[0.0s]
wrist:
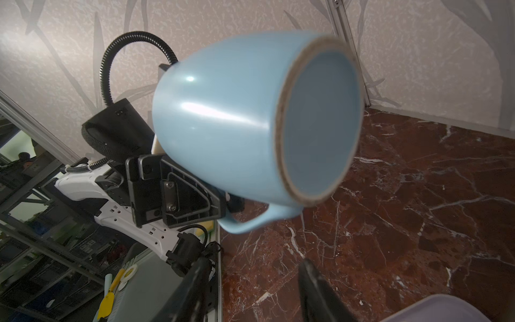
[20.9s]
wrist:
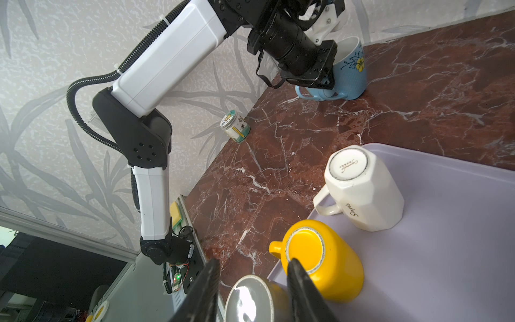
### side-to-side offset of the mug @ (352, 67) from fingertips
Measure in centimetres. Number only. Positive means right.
20.9

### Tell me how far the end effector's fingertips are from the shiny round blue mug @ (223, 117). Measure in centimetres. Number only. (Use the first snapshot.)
7.2

